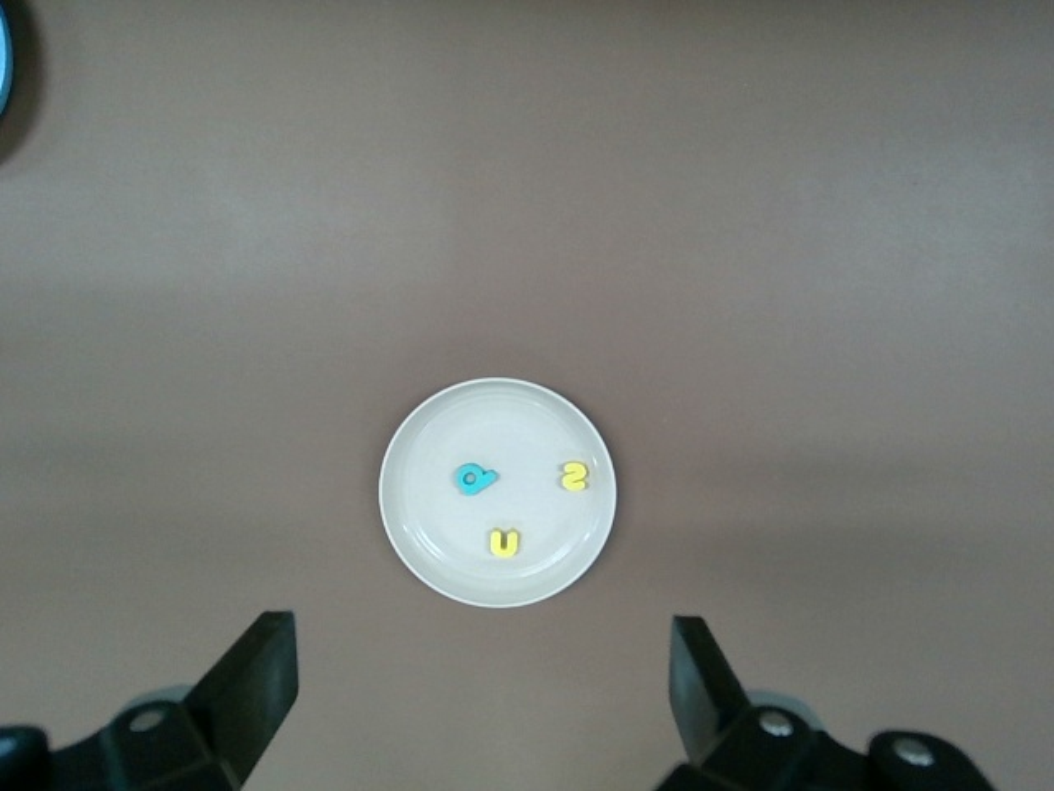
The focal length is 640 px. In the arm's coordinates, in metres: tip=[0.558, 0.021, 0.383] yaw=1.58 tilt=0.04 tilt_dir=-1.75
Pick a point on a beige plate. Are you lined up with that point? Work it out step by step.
Beige plate: at (420, 526)
Going straight down, the gripper lands at: (530, 420)
Gap right in the picture: about -0.097 m
Gap up in the picture: about -0.092 m
Picture right, in the arm's axes = (cos(yaw), sin(yaw)) = (cos(1.58), sin(1.58)) = (-0.009, 1.000)
Picture up, in the arm's axes = (-sin(yaw), cos(yaw)) = (-1.000, -0.009)
Move = gap right * picture right + gap up * picture up = -0.097 * (-0.009, 1.000) + (-0.092) * (-1.000, -0.009) = (0.093, -0.096) m
Goal = tip + move = (0.558, 0.021) + (0.093, -0.096) = (0.651, -0.075) m
Length of the move = sqrt(0.093^2 + (-0.096)^2) = 0.134 m
Lined up (within 0.02 m)? 0.134 >= 0.02, so no
